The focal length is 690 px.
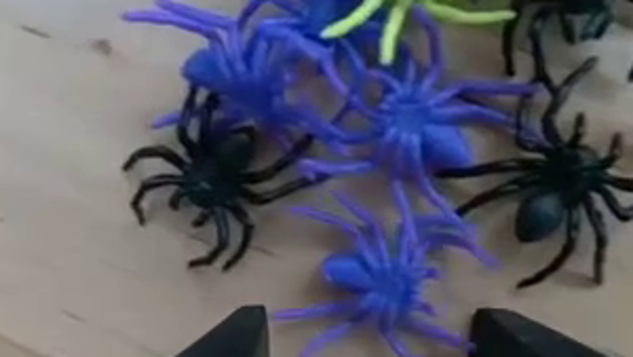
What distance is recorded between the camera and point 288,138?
109 millimetres

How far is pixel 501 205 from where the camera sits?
0.346 ft

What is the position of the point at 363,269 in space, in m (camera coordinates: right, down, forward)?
(0.008, 0.015, 0.111)

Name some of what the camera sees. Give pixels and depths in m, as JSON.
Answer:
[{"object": "purple spider", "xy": [370, 282], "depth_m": 0.110}]

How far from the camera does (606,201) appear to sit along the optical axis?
0.334ft

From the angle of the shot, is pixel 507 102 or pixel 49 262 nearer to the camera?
pixel 507 102

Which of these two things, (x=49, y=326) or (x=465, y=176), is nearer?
(x=465, y=176)

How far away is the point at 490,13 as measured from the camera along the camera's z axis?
0.317 feet

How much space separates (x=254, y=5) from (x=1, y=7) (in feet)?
0.14

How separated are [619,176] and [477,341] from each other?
33mm

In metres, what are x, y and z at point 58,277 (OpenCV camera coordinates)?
(-0.046, 0.018, 0.122)

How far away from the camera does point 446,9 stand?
0.10 meters

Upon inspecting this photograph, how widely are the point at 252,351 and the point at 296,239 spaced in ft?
0.10

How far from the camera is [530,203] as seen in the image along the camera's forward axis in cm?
10.3

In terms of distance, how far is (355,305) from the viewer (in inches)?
4.46

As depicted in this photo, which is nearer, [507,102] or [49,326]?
[507,102]

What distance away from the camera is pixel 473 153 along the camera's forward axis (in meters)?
0.10
